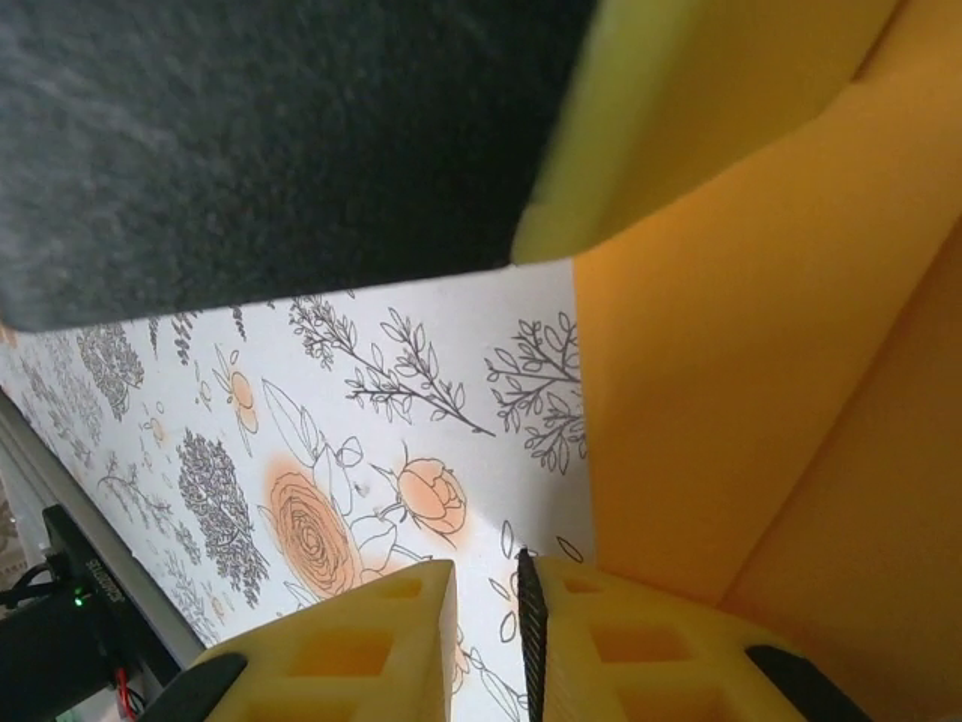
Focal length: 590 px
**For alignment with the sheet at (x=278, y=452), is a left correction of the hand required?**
yes

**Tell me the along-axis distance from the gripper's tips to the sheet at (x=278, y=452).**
60 millimeters

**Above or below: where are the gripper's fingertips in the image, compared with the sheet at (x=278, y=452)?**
below

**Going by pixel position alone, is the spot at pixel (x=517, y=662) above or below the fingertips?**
below

